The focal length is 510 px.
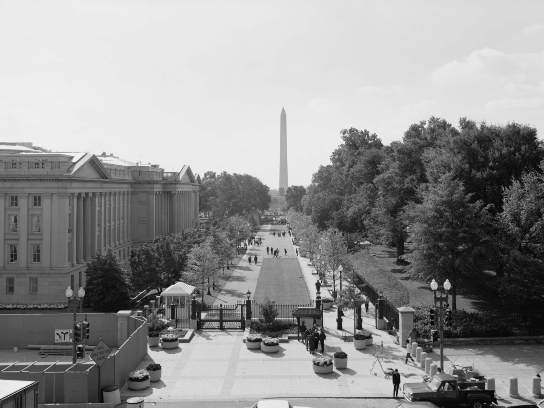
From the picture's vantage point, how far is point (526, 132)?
43.6 metres

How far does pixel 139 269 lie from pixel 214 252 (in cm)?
1135

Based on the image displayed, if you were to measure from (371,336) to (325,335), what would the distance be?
11.5ft

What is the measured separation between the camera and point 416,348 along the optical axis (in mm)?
28622

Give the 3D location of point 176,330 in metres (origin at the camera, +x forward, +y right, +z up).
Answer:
(34.96, -6.48, -8.59)

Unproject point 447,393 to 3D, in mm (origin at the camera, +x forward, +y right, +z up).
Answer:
(21381, 7320, -7936)

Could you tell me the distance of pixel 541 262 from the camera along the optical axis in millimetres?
33009

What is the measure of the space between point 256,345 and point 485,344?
1398 centimetres

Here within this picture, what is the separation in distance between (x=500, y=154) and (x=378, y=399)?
91.1 ft

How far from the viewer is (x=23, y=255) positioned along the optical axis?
1923 inches

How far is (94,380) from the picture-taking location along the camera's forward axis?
2230cm

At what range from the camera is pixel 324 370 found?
1043 inches

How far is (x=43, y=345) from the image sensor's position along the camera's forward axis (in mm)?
32740

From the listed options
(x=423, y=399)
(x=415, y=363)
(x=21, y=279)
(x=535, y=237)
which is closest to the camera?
(x=423, y=399)

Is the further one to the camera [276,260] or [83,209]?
[276,260]

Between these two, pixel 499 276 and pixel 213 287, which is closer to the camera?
pixel 499 276

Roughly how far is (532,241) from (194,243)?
122 ft

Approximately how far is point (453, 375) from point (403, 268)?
116 ft

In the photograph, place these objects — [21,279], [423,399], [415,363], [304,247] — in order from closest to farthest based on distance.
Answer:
[423,399], [415,363], [21,279], [304,247]

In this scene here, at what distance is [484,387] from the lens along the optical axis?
22.1m

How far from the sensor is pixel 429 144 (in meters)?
58.5

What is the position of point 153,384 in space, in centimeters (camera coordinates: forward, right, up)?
(2546, -584, -890)

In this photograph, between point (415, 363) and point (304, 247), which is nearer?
point (415, 363)
